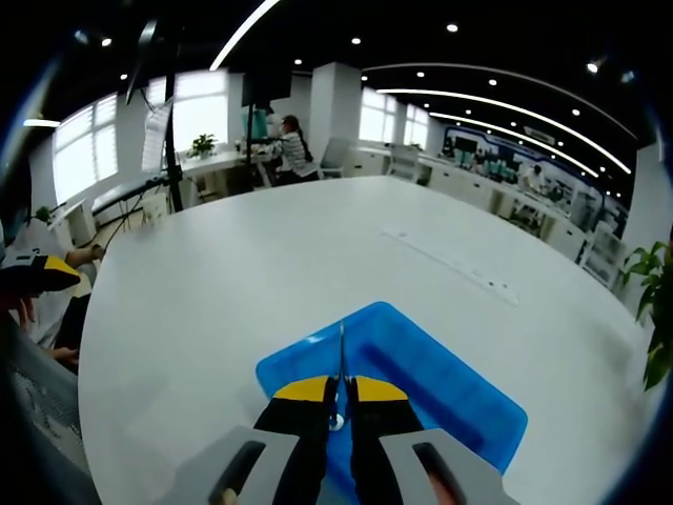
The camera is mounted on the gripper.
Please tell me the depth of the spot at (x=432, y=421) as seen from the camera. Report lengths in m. approx. 0.140 metres
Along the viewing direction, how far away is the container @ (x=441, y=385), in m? approx. 0.149 metres
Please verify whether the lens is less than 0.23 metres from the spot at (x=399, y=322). yep
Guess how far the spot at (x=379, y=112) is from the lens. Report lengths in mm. approx. 4507 millimetres
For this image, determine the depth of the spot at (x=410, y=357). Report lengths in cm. approx. 17.0 centimetres
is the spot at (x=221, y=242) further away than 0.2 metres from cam yep
